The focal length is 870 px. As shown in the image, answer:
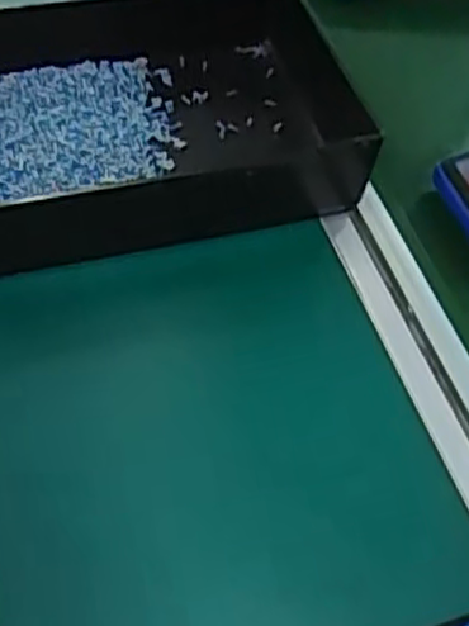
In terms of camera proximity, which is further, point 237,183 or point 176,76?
point 176,76

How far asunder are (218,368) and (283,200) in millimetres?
105

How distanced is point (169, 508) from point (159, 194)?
160 millimetres

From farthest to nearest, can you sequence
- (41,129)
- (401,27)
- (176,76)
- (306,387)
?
(401,27), (176,76), (41,129), (306,387)

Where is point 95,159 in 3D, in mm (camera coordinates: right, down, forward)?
(-80, -88, 504)

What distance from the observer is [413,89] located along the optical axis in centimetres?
91.1

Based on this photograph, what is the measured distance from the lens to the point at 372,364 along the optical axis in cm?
45.9

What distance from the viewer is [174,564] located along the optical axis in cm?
39.4

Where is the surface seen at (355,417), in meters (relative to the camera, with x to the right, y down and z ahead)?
(0.061, 0.053, 0.442)

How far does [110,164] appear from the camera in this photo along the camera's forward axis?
0.509 meters

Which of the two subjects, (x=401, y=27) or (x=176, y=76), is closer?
(x=176, y=76)

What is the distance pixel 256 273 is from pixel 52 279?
0.110m

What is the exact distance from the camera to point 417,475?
1.412ft

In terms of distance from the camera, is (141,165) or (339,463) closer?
(339,463)

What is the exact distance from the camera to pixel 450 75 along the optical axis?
0.914 metres

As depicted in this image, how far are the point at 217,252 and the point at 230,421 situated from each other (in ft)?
0.348

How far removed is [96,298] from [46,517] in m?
0.124

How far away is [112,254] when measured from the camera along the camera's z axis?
481mm

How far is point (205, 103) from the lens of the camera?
558 millimetres

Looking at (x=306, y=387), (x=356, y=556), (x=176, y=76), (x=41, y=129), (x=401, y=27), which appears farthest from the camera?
(x=401, y=27)

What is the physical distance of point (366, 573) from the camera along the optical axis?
399mm

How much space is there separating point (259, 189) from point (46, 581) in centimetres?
22.7

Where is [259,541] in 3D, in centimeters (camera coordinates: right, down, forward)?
(1.2, 10.7, 40.2)
